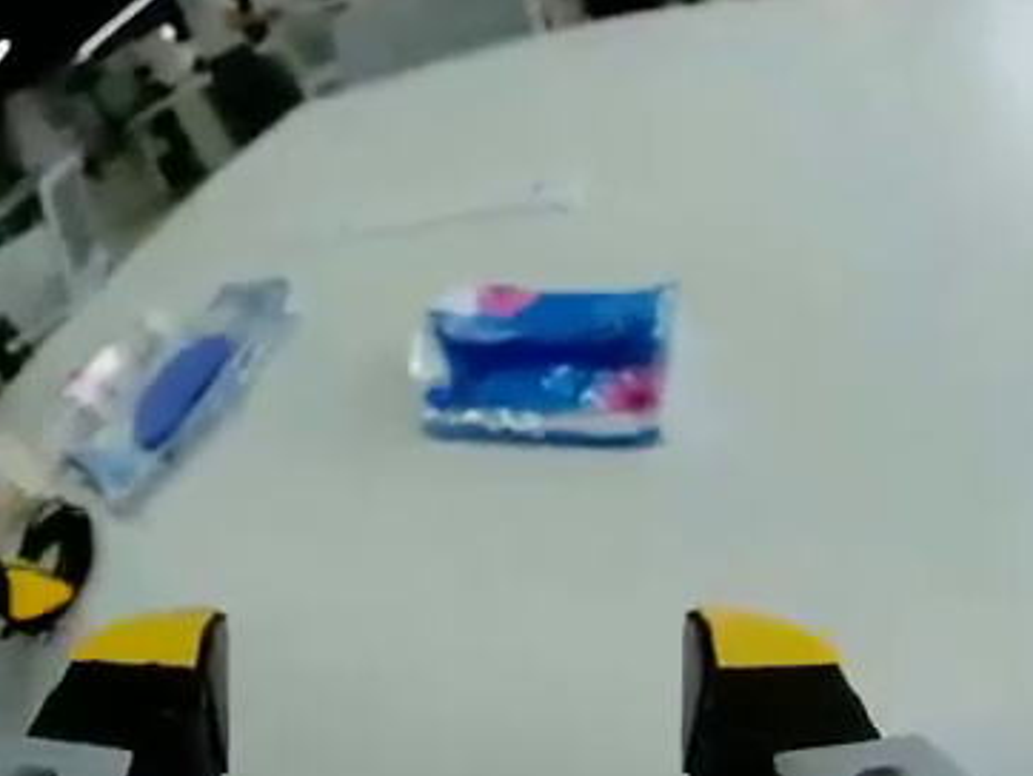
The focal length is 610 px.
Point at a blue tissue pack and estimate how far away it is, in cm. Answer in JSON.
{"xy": [517, 363], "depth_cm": 31.4}
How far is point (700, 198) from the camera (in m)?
0.387
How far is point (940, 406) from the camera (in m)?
0.201
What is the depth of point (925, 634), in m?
0.142
